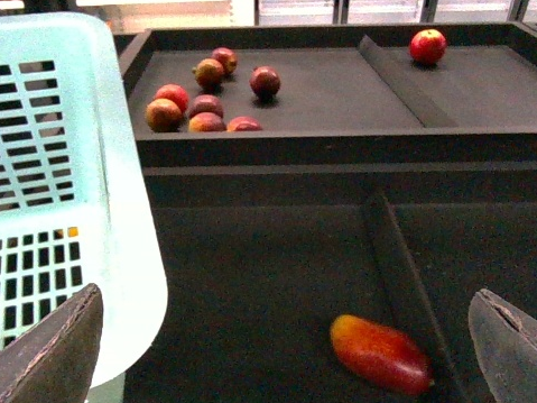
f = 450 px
est. length of the red-orange long fruit near (379, 353) (mm):
111
nearer of the basket near (3, 210) and the divider near (400, 275):
basket
the red-orange long fruit near (379, 353) measured width (mm):
64
the red-orange long fruit near (379, 353) depth from viewpoint (mm):
485
